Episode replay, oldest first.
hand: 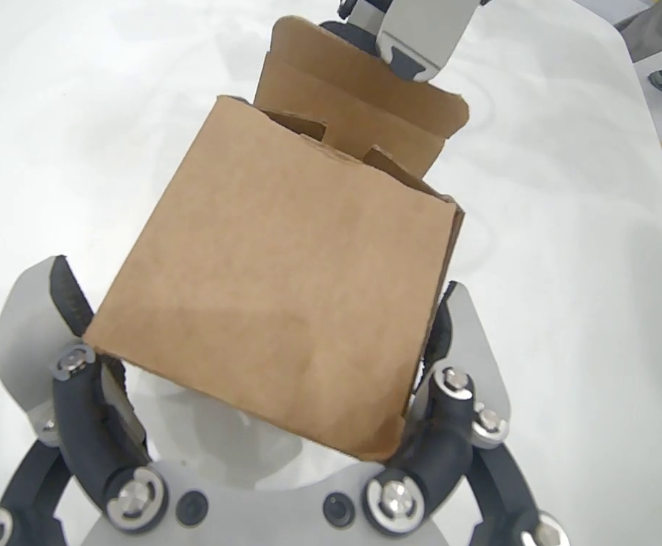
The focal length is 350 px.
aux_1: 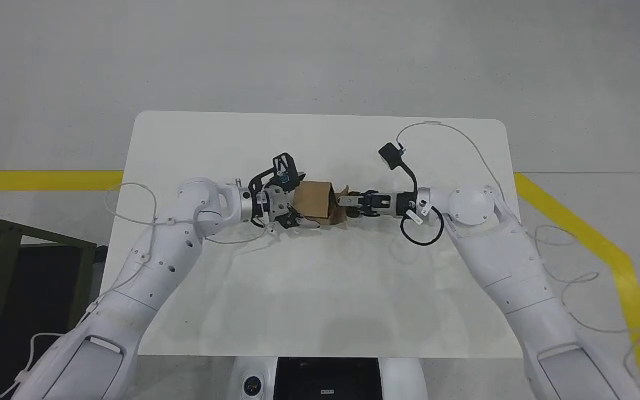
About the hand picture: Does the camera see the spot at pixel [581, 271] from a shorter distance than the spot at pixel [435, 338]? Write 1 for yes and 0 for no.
0
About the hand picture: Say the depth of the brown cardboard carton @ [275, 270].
93 mm.
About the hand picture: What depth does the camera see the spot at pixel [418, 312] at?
103 mm.
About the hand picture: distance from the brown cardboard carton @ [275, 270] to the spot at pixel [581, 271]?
247 mm.
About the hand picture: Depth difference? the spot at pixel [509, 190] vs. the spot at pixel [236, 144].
166 mm.
